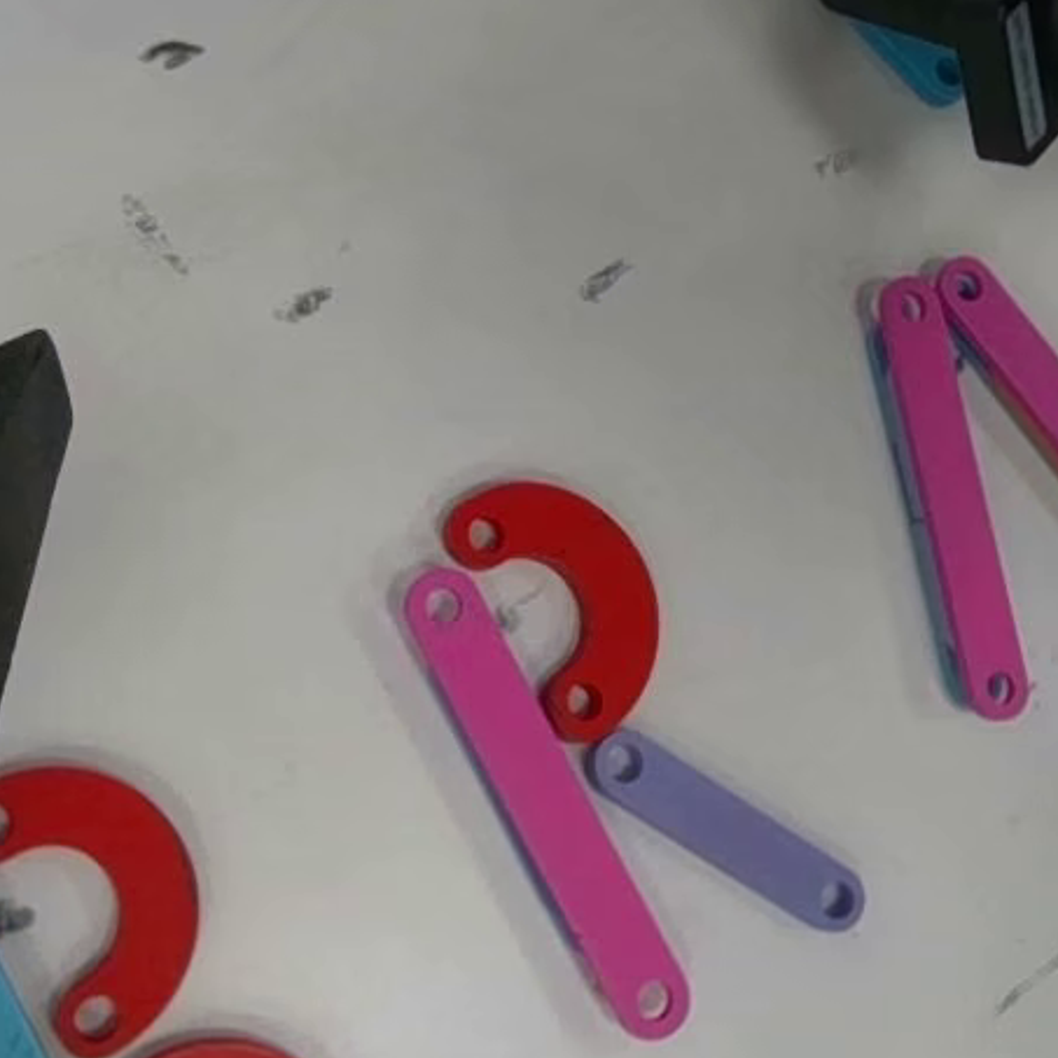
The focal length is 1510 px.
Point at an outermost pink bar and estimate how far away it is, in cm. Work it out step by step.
Position in the image: (914, 332)
Edges: (900, 278), (1002, 717)
Apparent size = sqrt((1002 - 900)^2 + (717 - 278)^2) = 451 px
True size: about 13.1 cm
Distance from the camera = focal length * true size / apparent size = 1510 * 13.1 / 451 = 43.9 cm
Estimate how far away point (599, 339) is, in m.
0.42
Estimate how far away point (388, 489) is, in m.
0.40
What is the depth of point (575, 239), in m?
0.43
